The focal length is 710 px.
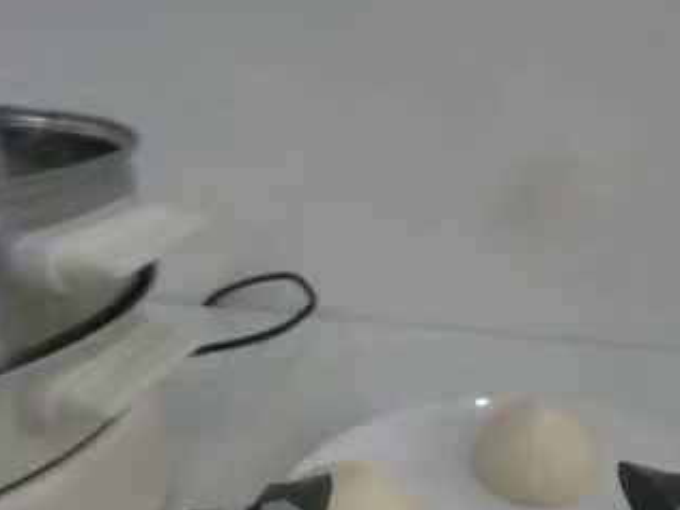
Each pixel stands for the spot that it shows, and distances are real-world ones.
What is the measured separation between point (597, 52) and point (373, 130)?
0.656 feet

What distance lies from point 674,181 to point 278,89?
0.355m

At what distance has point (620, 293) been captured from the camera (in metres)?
0.631

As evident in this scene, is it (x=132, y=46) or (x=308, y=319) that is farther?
(x=308, y=319)

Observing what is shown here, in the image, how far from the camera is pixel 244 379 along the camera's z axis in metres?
0.641

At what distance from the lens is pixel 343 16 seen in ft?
2.008

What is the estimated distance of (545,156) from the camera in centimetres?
61.0

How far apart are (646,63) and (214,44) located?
14.37 inches

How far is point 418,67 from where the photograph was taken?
0.612 metres

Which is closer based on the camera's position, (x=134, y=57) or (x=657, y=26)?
(x=657, y=26)

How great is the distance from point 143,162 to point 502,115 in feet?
1.071

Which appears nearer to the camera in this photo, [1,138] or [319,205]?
[1,138]

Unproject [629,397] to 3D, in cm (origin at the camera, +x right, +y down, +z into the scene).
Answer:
(25.4, 12.3, 58.5)

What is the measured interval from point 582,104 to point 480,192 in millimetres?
114

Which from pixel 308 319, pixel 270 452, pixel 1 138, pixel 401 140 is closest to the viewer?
pixel 1 138

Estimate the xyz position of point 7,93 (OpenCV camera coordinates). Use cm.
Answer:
(-29.2, -14.1, 69.6)

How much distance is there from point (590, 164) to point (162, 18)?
1.265 ft

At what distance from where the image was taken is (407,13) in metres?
0.601

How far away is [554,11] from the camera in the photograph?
57.7 cm

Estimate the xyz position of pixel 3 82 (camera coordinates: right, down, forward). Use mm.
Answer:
(-293, -150, 692)

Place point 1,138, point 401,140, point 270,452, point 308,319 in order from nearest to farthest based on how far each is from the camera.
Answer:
point 1,138 → point 270,452 → point 401,140 → point 308,319

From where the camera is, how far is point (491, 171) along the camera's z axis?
623 millimetres

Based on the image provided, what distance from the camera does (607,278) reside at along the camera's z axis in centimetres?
63.0
